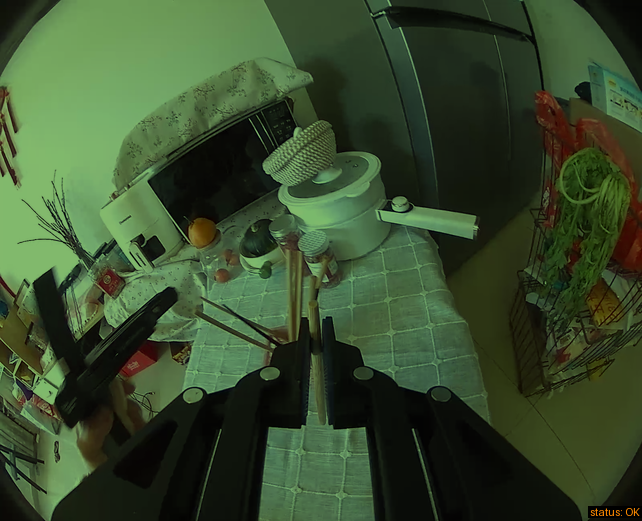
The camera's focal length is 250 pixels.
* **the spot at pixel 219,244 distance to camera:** 0.648 metres
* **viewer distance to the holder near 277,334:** 0.384 metres
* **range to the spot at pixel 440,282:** 0.438 metres
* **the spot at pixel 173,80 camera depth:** 0.635 metres
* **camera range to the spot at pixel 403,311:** 0.432 metres
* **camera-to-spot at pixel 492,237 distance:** 0.804 metres
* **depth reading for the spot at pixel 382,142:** 0.625 metres
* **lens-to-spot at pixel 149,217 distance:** 0.658 metres
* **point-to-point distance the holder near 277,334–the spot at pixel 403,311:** 0.230 metres
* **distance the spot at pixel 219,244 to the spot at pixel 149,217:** 0.289 metres
